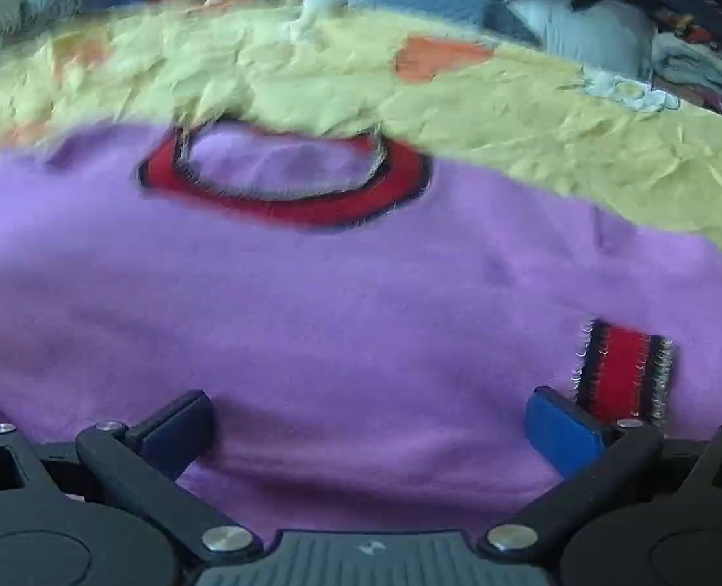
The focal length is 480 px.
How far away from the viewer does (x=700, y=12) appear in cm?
112.8

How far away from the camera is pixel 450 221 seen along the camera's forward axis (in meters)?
0.21

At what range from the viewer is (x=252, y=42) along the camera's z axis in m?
0.47

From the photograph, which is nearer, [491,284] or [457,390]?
[457,390]

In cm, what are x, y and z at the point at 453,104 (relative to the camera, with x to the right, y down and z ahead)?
(6.8, -13.8, 33.2)

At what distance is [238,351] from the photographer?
15.7cm

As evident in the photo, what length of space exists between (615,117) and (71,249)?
37.8 cm

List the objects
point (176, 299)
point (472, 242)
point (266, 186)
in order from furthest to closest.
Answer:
point (266, 186)
point (472, 242)
point (176, 299)

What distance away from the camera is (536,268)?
185mm

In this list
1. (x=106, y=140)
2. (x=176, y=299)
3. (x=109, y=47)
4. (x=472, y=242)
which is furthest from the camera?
(x=109, y=47)

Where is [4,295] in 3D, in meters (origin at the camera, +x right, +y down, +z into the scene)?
(-0.163, 0.002, 0.178)

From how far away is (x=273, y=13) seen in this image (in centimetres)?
59.4

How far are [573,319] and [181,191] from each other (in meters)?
0.19

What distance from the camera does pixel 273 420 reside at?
0.452ft

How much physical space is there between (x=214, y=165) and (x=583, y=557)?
0.24m

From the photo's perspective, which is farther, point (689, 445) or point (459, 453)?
point (459, 453)

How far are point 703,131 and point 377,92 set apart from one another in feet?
0.91

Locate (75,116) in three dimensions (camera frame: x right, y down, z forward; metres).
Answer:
(-0.245, -0.149, 0.343)

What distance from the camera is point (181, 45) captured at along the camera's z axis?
47.7 centimetres

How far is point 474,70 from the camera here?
15.47 inches

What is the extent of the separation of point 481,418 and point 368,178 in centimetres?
14.4

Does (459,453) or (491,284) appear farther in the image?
(491,284)

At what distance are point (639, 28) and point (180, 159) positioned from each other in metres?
1.69
